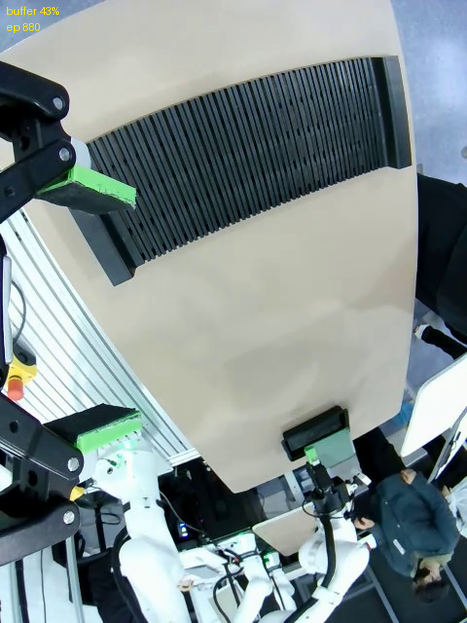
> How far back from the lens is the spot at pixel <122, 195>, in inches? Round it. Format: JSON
{"result_in": 5}
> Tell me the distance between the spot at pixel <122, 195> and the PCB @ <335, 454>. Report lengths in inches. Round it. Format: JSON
{"result_in": 34}
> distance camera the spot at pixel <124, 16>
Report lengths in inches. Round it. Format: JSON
{"result_in": 12}
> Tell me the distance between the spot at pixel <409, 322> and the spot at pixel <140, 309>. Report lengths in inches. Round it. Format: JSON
{"result_in": 24}
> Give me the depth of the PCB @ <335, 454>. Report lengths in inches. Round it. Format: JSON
{"result_in": 32}
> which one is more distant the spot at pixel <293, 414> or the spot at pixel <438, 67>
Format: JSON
{"result": "spot at pixel <438, 67>"}
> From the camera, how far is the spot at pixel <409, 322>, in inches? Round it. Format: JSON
{"result_in": 30}
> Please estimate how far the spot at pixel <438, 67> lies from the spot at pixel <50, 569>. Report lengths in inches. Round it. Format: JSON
{"result_in": 183}
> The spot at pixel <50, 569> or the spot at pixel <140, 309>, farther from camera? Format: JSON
{"result": "spot at pixel <50, 569>"}
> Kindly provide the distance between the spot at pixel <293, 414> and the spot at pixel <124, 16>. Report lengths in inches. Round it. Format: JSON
{"result_in": 33}
